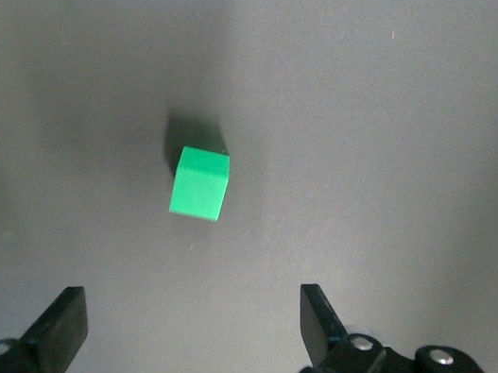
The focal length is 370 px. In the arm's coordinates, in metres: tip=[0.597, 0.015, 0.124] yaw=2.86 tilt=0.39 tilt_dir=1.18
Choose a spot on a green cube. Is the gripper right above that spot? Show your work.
Green cube: pixel (202, 171)
Going straight down, the gripper lands at: (207, 200)
Gap right in the picture ≈ -0.003 m
Gap up in the picture ≈ 0.020 m
Picture right, in the arm's axes = (cos(yaw), sin(yaw)) = (cos(2.86), sin(2.86)) = (-0.961, 0.278)
Picture up, in the arm's axes = (-sin(yaw), cos(yaw)) = (-0.278, -0.961)
Move = gap right · picture right + gap up · picture up = -0.003 · (-0.961, 0.278) + 0.020 · (-0.278, -0.961) = (-0.003, -0.020) m
New position = tip + move = (0.597, 0.015) + (-0.003, -0.020) = (0.594, -0.005) m
Length of the move = √((-0.003)² + (-0.020)²) = 0.02022 m
Lined up (within 0.02 m)? 0.02022 ≥ 0.02, so no
